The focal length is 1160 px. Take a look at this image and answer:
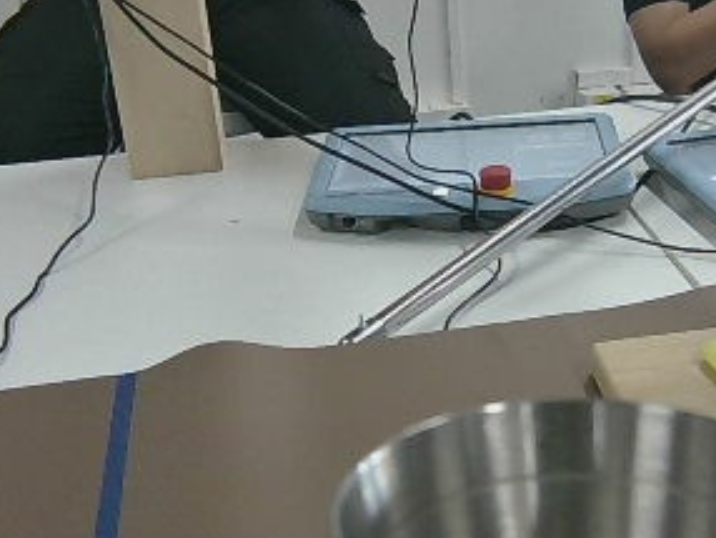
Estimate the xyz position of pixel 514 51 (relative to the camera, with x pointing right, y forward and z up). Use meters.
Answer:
(0.350, 2.581, 0.488)

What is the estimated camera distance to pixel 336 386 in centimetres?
60.3

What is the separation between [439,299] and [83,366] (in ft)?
0.857

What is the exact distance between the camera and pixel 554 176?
1.063 m

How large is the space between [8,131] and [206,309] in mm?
614

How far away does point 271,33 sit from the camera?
149.3cm

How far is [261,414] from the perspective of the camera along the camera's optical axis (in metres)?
0.587

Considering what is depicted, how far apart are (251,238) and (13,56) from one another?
0.589 metres

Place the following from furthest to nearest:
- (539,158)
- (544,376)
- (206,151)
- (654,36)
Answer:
(654,36) → (206,151) → (539,158) → (544,376)

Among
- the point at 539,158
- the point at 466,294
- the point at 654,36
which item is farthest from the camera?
the point at 654,36

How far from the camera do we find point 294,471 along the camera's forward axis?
1.771 ft

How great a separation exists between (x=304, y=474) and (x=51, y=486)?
0.114 m

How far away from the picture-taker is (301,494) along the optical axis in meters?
0.523

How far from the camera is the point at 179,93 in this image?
1.190 meters

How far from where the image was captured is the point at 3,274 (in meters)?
1.035

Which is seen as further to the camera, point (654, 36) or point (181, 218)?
point (654, 36)

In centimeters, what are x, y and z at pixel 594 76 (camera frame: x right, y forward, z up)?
(54.2, 262.9, 44.3)

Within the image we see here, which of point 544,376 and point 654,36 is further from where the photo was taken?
point 654,36

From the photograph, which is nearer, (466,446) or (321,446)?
(466,446)

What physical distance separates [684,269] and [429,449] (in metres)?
0.709

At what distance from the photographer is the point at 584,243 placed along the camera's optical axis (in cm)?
98.9

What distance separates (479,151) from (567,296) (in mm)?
268

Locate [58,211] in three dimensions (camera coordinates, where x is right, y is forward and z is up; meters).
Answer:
(-0.285, 1.156, 0.056)
